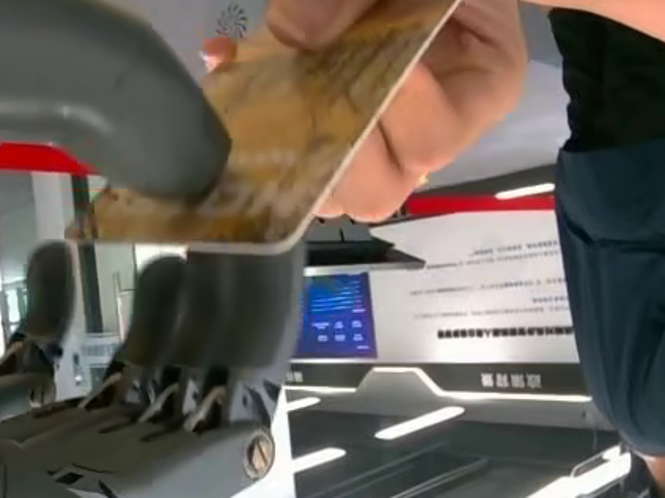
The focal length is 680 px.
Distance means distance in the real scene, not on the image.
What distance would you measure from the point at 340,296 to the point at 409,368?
1.157m

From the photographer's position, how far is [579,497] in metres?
4.023

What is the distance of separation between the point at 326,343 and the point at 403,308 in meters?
1.114

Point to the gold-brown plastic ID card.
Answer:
[280, 124]

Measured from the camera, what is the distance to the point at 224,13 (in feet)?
4.669

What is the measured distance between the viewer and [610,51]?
1531mm

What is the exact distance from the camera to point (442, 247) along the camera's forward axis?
23.836ft

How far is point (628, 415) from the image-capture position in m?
1.553

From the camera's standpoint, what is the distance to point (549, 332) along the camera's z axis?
6.489 meters

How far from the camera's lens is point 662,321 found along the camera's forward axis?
149.7 cm

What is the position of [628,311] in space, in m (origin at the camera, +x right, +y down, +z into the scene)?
(0.605, 0.135, 1.530)

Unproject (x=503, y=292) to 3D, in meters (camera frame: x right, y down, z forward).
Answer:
(1.583, 0.429, 6.784)

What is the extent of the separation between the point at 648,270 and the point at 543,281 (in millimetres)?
5200

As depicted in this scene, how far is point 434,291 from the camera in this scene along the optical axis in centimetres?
730.3
